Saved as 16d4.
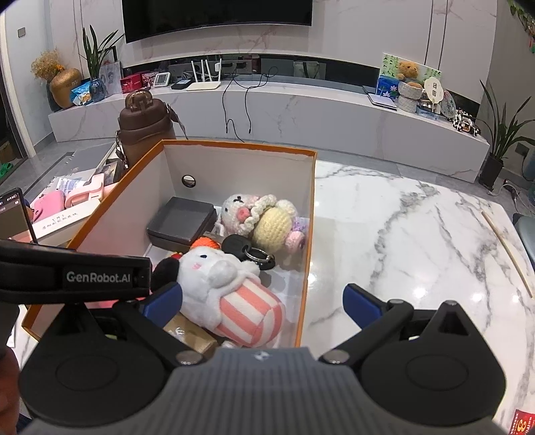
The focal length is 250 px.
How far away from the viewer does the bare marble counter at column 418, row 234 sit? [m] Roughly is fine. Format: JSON {"answer_m": 0.35}
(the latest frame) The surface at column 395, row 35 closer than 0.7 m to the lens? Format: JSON {"answer": false}
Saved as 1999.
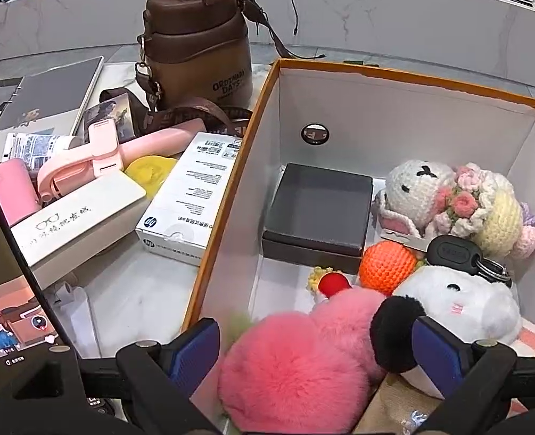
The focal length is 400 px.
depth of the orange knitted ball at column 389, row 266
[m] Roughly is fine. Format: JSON {"answer_m": 0.25}
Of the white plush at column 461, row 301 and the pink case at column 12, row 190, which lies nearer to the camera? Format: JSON {"answer": "white plush"}
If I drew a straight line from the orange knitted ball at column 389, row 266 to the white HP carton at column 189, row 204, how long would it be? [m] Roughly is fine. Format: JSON {"answer_m": 0.15}
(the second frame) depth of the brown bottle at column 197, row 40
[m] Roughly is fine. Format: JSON {"answer_m": 0.33}
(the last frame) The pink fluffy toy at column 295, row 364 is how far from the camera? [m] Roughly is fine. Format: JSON {"answer_m": 0.19}
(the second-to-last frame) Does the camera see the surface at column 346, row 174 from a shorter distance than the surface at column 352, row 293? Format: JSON {"answer": false}
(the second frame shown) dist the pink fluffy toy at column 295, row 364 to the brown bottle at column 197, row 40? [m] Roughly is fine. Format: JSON {"answer_m": 0.28}
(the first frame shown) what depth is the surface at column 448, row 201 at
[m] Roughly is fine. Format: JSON {"answer_m": 0.42}
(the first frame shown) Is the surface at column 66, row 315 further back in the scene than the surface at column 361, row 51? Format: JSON {"answer": false}
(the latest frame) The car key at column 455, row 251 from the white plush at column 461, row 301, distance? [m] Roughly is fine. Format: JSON {"answer_m": 0.06}
